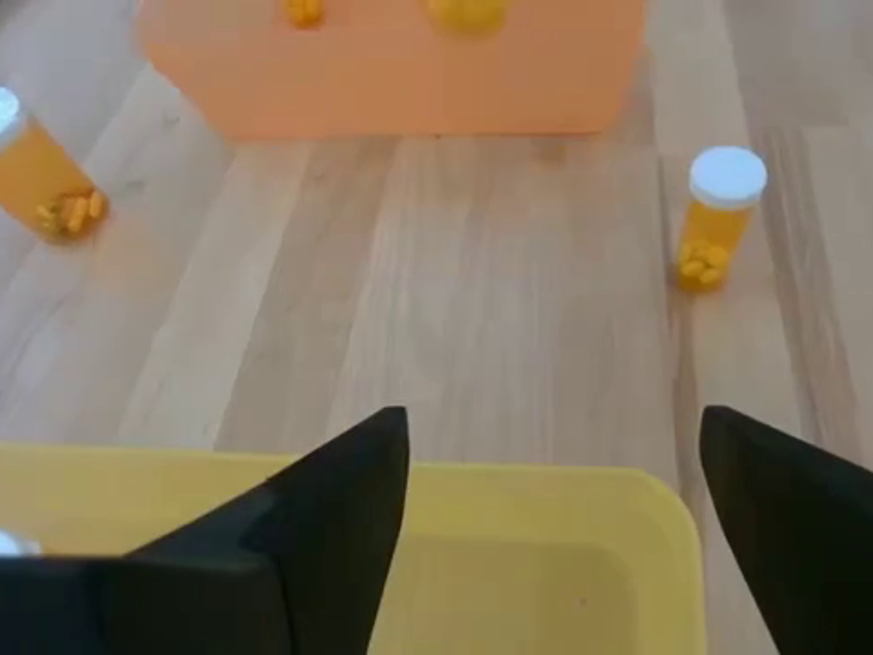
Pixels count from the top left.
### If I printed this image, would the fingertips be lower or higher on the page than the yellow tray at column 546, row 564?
In the image, the fingertips appear higher than the yellow tray at column 546, row 564.

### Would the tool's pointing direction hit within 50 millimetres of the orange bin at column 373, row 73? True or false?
False.

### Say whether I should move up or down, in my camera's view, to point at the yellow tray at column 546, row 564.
Head down to aim at the yellow tray.

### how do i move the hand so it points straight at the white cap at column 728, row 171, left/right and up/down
69 millimetres to the right and 38 millimetres up.

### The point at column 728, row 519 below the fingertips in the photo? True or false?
True.

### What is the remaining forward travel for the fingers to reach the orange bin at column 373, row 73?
That'd be 216 millimetres.

